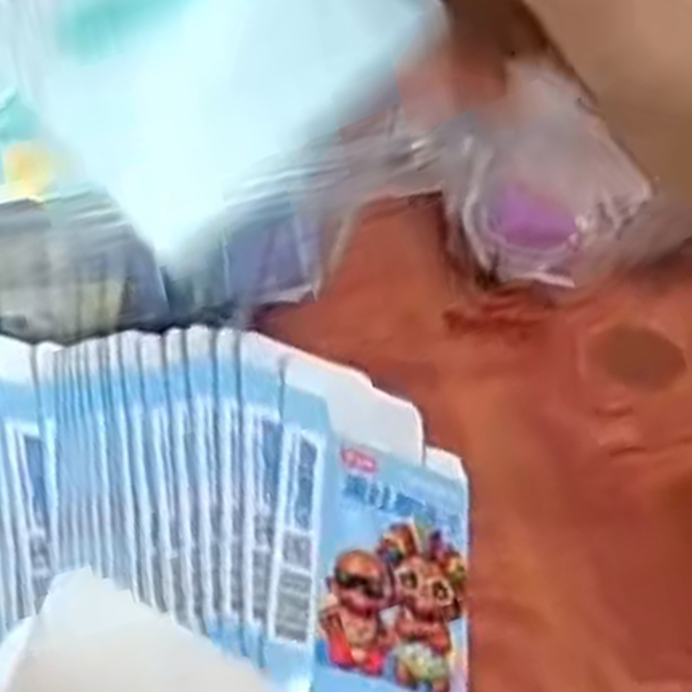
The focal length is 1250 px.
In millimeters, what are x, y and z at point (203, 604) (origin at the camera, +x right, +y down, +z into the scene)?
(-47, 85, 405)

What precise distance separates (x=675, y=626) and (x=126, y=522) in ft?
0.69

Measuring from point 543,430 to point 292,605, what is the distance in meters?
0.15

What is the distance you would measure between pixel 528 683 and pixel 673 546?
86 mm

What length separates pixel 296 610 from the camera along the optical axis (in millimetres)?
418

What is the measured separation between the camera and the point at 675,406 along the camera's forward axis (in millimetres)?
537

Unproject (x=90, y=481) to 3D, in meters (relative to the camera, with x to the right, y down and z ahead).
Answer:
(-0.086, 0.046, 0.416)

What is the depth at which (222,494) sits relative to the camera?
0.43 meters

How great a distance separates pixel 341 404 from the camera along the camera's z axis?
1.562 feet

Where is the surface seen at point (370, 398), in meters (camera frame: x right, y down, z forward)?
(0.009, 0.021, 0.491)

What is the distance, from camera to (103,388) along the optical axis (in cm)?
43.8

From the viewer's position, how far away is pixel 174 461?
1.414 feet

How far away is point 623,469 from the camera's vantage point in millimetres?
521

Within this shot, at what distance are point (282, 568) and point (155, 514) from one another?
0.05 meters

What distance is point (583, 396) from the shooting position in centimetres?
52.2

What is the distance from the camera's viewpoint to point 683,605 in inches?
18.93
